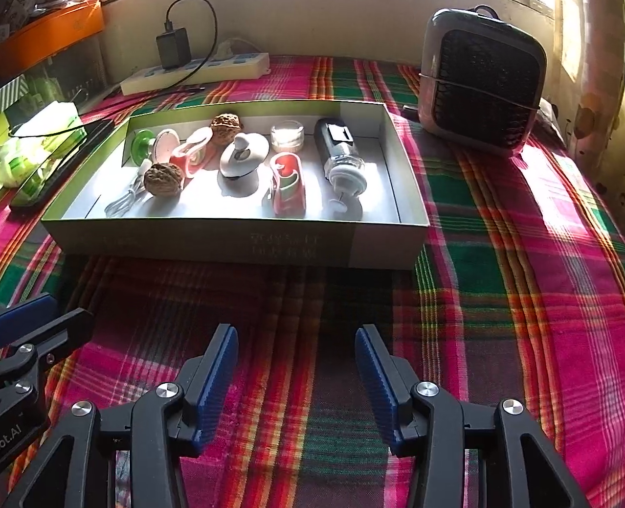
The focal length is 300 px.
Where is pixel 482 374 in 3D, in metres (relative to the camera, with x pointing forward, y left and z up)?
(0.124, -0.086, -0.059)

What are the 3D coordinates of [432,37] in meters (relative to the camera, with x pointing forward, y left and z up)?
(0.196, -0.107, 0.186)

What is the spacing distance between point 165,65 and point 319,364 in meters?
0.49

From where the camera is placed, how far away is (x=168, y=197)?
0.659ft

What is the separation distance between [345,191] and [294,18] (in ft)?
1.43

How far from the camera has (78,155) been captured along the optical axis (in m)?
0.24

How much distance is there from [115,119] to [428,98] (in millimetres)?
390

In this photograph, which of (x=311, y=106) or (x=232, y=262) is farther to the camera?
(x=311, y=106)

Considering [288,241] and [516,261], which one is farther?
[516,261]

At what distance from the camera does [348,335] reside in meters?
0.14

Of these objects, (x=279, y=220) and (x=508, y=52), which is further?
(x=508, y=52)

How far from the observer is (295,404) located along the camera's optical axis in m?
0.12

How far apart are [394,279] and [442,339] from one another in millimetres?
42

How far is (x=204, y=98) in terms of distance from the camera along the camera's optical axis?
323 mm

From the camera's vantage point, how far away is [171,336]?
13.6cm

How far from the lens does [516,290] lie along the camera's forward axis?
0.15 meters

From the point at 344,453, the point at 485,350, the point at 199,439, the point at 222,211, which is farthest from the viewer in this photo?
the point at 222,211

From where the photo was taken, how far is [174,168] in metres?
0.19

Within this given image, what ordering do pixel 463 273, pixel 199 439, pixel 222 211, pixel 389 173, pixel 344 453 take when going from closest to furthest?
pixel 199 439
pixel 344 453
pixel 463 273
pixel 222 211
pixel 389 173

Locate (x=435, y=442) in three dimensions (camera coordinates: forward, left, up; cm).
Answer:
(5.7, -3.0, -4.4)

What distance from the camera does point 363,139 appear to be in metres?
0.25

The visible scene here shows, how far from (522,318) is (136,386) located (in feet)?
0.70

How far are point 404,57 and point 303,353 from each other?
534 mm
